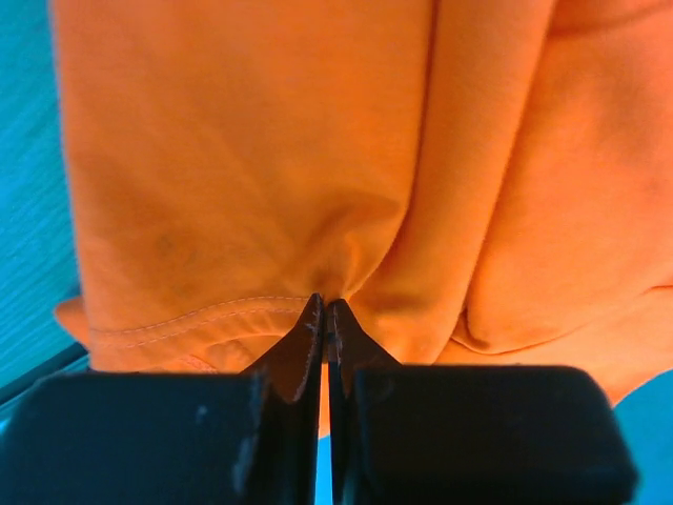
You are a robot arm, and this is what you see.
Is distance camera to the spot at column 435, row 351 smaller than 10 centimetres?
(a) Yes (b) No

(b) No

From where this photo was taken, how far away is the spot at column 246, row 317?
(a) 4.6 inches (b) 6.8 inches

(b) 6.8 inches

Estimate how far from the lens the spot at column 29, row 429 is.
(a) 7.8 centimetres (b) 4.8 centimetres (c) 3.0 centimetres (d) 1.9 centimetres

(c) 3.0 centimetres

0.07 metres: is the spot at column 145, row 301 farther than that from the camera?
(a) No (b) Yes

(b) Yes

